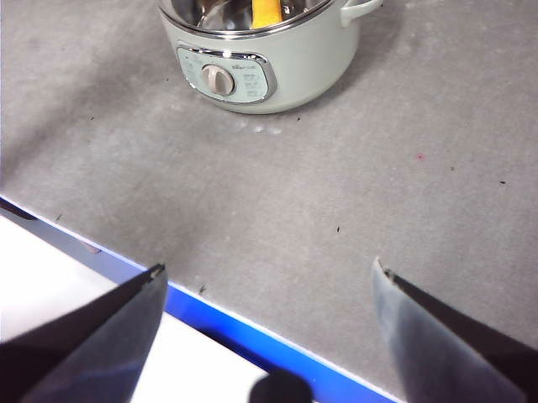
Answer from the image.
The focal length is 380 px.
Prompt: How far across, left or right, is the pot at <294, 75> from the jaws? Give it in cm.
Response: 2.2 right

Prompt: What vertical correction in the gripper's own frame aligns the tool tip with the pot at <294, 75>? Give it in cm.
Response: 4.9 up

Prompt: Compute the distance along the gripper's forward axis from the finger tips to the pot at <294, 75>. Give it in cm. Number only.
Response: 33.4

